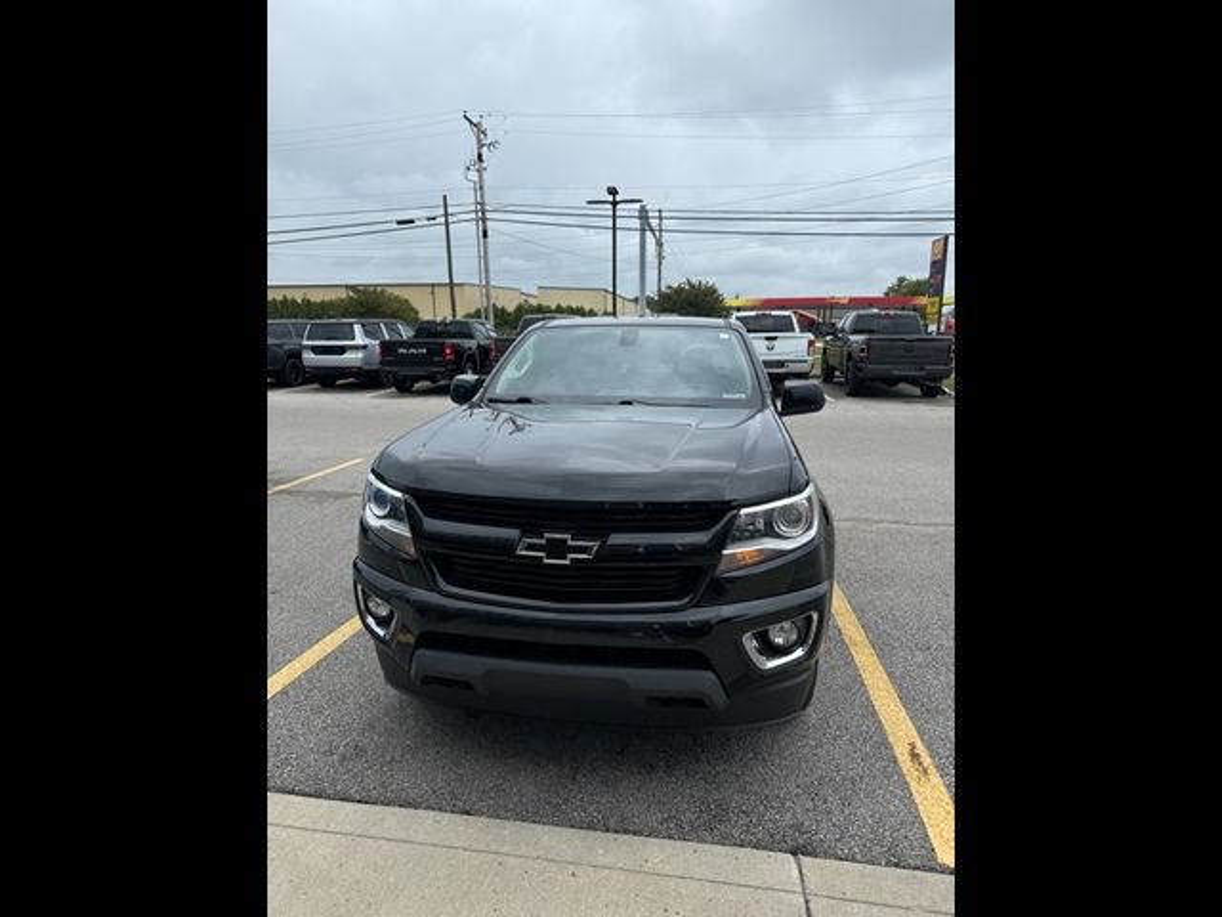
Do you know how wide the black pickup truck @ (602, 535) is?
About 1.88 m.
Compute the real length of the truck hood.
Maybe 1.78 m.
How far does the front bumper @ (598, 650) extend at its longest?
Approximately 1.68 m.
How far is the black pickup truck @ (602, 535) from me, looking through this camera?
Depth: 3.23 m.
